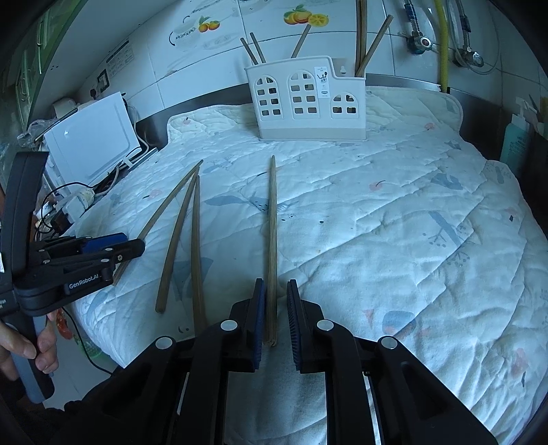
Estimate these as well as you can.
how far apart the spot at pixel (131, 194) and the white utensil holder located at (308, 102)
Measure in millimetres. 330 mm
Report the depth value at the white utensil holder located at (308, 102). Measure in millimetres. 278 mm
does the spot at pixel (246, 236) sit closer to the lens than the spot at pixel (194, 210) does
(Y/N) Y
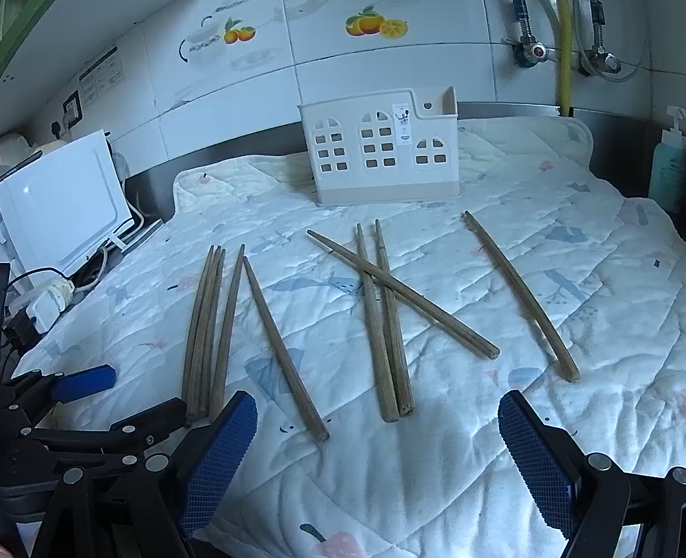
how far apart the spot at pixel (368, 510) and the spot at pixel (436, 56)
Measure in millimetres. 580 mm
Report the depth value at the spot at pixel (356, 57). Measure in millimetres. 467 mm
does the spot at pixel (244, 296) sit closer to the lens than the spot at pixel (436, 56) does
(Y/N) Y
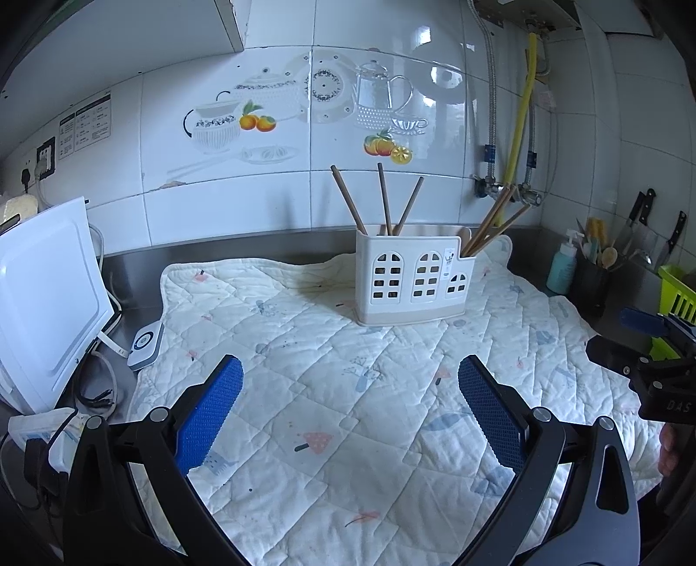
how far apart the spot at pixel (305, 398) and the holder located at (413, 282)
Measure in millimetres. 219 mm
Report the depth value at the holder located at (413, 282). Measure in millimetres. 385 mm
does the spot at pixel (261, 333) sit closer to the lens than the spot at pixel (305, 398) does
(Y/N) N
